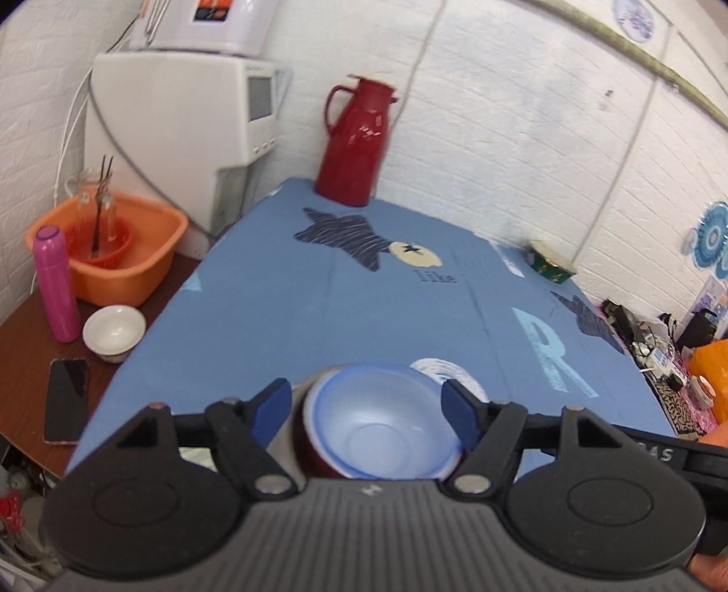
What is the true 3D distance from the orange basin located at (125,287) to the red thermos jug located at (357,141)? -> 0.544 m
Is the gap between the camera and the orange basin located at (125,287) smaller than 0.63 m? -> yes
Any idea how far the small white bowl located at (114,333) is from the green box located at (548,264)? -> 0.957 m
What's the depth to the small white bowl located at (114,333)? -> 0.430 m
